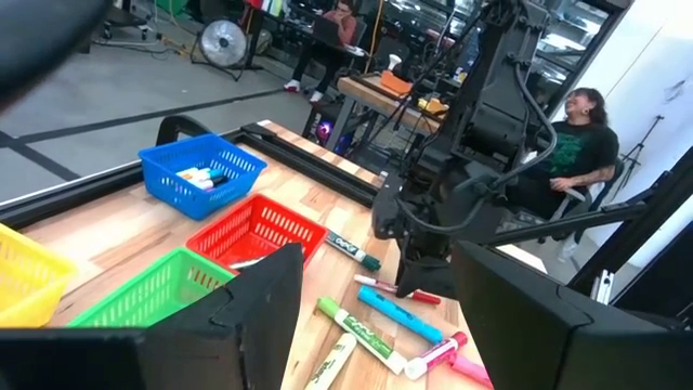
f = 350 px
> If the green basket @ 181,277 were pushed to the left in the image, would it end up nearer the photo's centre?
No.
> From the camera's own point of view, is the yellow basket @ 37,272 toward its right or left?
Left.
